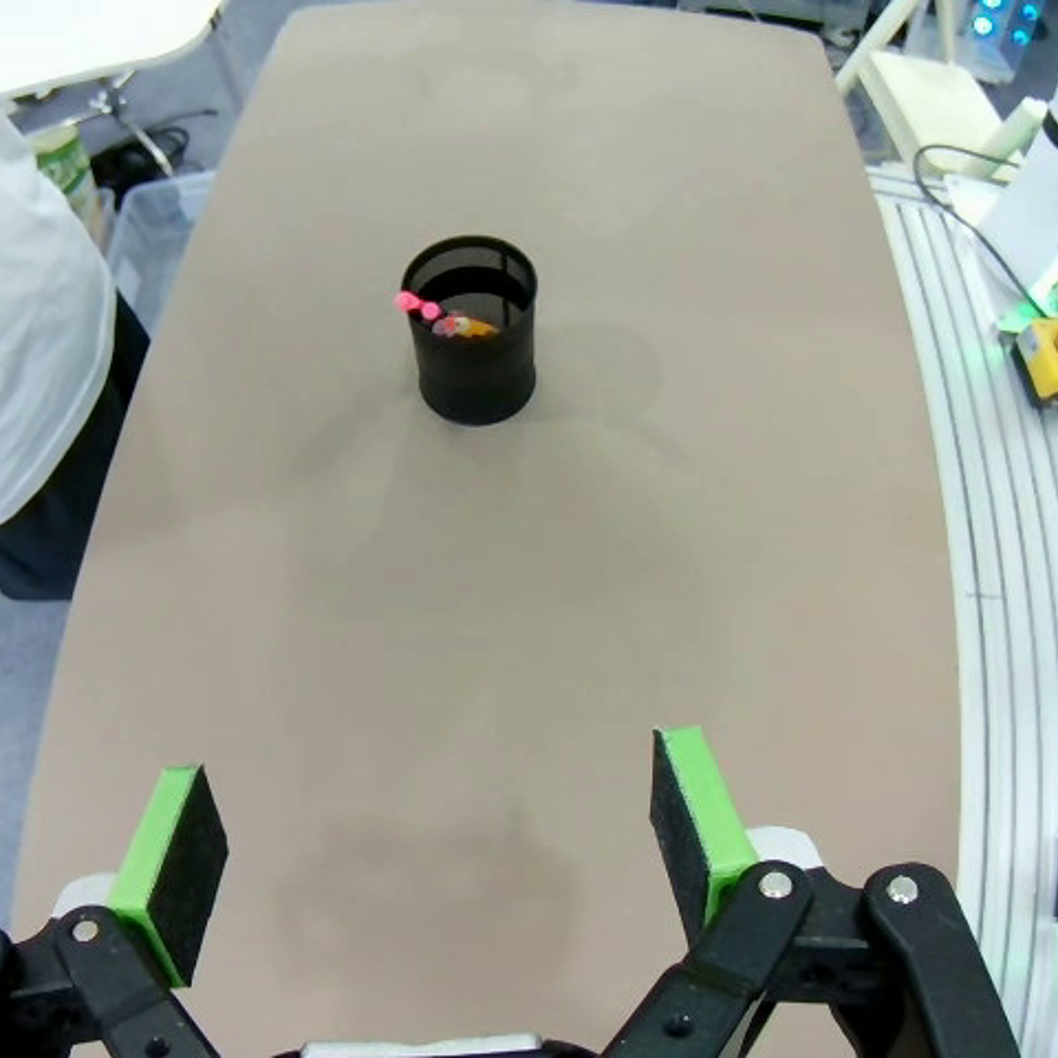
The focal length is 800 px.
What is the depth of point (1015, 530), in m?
0.603
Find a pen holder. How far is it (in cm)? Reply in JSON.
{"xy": [474, 380], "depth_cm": 49.0}
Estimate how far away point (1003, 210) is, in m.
0.659
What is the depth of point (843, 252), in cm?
57.0
